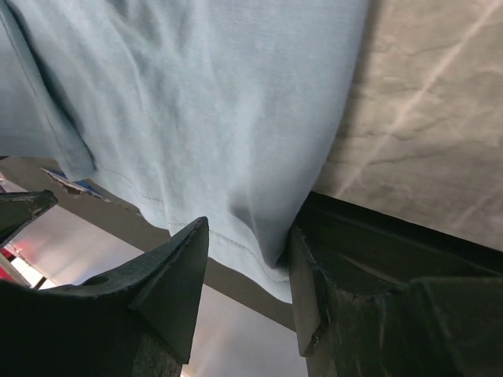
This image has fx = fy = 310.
Q1. Along the approach direction, how far is the cloth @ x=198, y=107 past the fingertips? Use centimeters. Round it.
A1. 3cm

Q2. Which way is the cloth, left or right of the gripper jaws?
A2. Left

